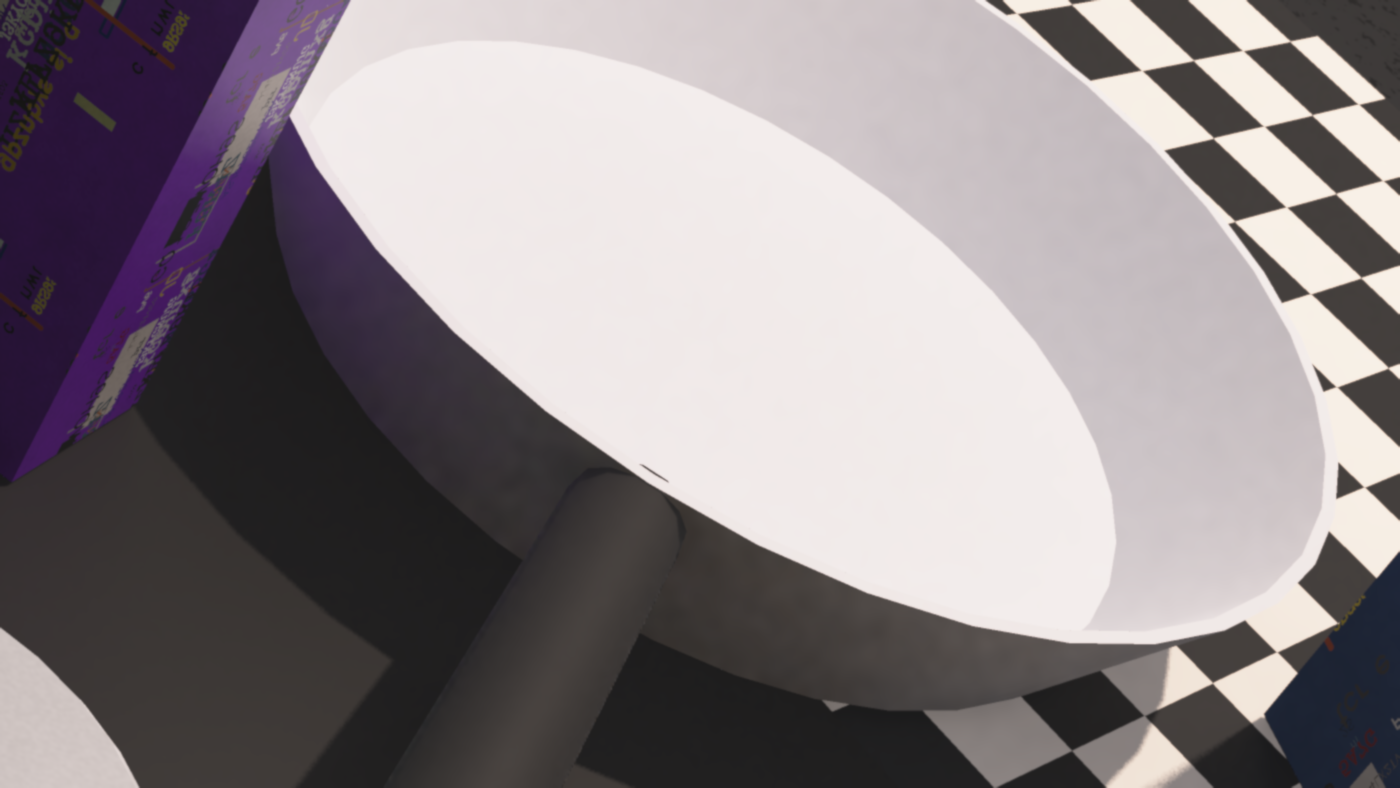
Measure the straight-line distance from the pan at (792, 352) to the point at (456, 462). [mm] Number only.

117

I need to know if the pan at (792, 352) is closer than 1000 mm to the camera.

yes

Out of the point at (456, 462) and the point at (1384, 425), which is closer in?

point at (456, 462)

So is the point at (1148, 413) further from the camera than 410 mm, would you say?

yes

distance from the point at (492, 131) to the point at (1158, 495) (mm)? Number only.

157

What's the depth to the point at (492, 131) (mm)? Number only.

711

